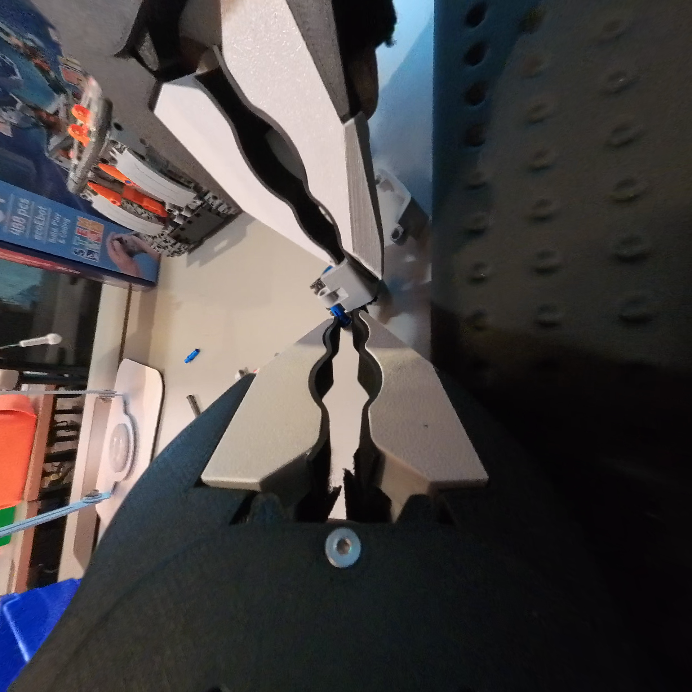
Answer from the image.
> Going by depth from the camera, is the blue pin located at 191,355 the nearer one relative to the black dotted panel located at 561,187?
No.
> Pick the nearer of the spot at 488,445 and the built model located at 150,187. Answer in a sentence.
The spot at 488,445 is the nearer one.
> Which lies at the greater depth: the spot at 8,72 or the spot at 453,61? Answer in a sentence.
It's the spot at 8,72.
